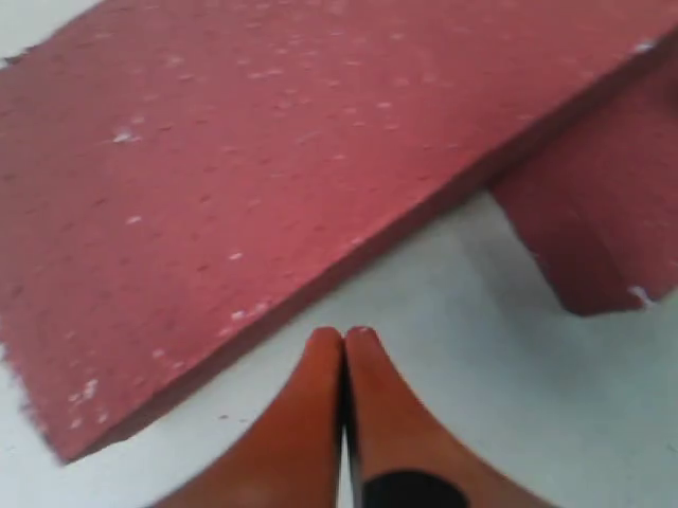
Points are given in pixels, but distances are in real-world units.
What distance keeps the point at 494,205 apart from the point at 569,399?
93 millimetres

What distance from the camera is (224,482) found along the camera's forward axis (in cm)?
6.3

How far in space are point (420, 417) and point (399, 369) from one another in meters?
0.15

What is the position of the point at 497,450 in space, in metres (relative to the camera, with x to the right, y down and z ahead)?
(0.068, 0.093, 0.223)

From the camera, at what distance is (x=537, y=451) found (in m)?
0.23

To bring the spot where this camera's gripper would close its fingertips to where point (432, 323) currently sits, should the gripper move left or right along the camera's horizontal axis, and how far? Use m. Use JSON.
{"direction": "right", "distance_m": 0.041}

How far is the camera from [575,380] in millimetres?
237

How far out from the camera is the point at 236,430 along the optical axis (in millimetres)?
208

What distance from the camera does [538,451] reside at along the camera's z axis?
22.6cm

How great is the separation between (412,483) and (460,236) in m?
0.19

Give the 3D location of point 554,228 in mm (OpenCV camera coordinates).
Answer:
(90, -1, 217)

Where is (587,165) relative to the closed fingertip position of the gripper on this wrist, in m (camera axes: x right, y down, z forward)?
(0.089, -0.055, 0.071)

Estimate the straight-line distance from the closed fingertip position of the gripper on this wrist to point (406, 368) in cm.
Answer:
11.4

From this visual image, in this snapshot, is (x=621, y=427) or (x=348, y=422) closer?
(x=348, y=422)

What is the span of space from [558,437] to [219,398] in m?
0.15

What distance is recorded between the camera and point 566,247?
215 millimetres

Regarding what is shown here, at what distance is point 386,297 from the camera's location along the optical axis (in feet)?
0.76

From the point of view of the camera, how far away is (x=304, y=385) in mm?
89

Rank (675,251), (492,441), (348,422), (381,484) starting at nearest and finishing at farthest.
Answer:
(381,484) → (348,422) → (675,251) → (492,441)

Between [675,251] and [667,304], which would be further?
[667,304]

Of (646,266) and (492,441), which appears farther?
(492,441)

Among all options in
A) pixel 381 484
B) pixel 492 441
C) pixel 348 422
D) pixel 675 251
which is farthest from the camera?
pixel 492 441

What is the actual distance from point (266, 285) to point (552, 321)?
0.17 meters

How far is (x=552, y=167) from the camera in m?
0.20

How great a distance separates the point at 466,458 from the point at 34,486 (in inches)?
7.42

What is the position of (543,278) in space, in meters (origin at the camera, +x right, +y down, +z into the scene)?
(0.097, 0.023, 0.247)

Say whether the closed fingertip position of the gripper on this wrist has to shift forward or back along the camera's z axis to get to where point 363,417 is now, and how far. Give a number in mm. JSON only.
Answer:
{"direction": "back", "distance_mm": 40}
